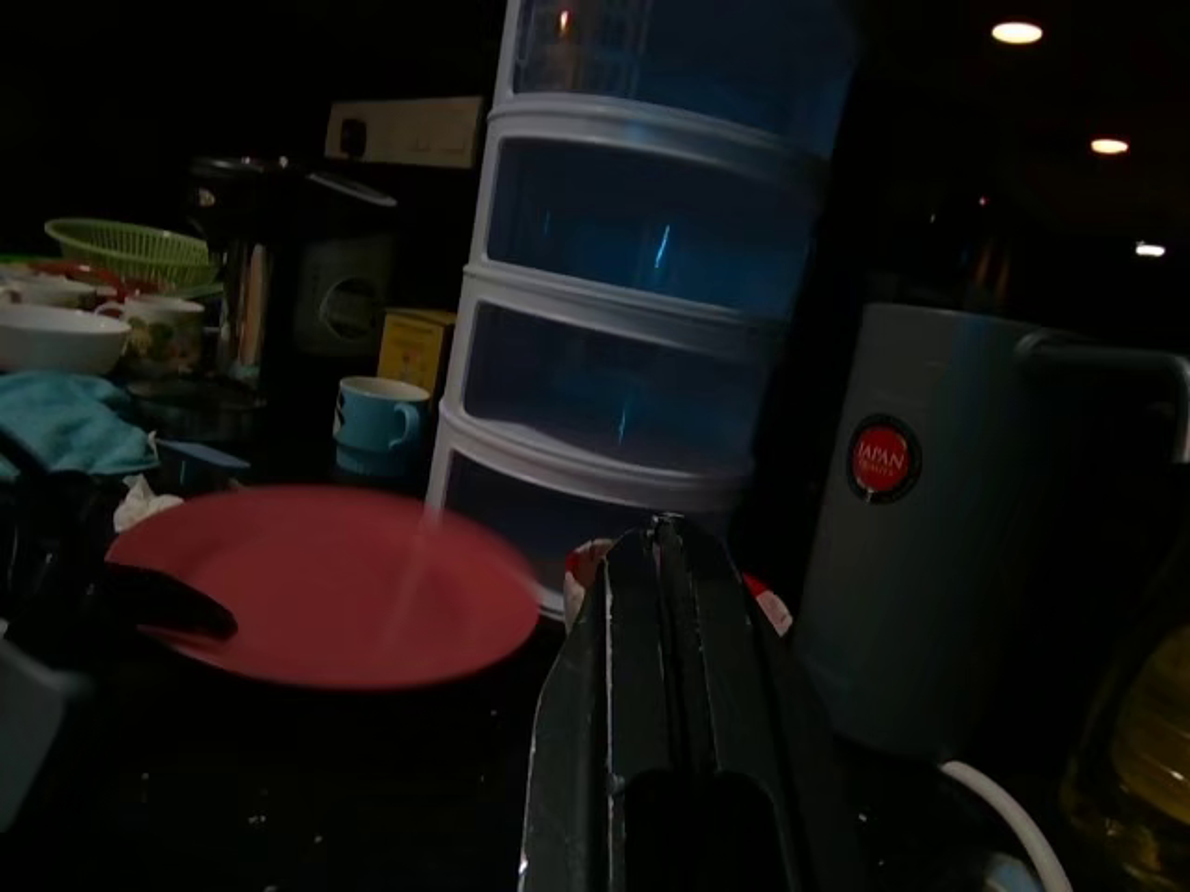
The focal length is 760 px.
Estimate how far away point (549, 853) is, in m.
0.06
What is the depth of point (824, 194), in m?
0.49
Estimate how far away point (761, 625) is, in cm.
8.4
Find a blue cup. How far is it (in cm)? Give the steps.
Pixel: (382, 413)
Endpoints: (335, 420), (423, 435)
Size in the image = sqrt((423 - 335)^2 + (435 - 420)^2) = 89 px
Physical size ≈ 8.4 cm
Distance from the camera = focal length * physical size / size in the image = 760 * 8.4 / 89 = 71.7 cm
